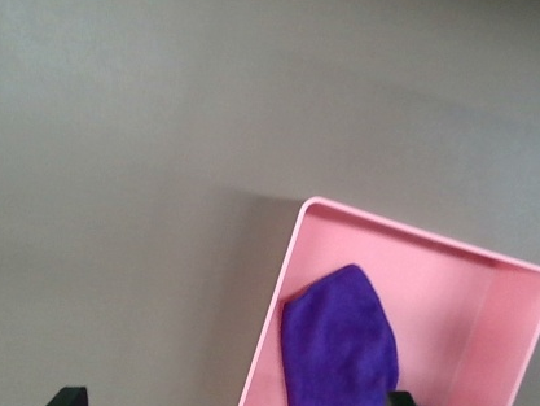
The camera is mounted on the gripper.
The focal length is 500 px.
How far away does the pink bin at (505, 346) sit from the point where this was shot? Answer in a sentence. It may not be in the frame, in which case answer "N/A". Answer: The distance between the lens and the pink bin at (505, 346) is 487 mm.
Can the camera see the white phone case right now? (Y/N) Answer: N
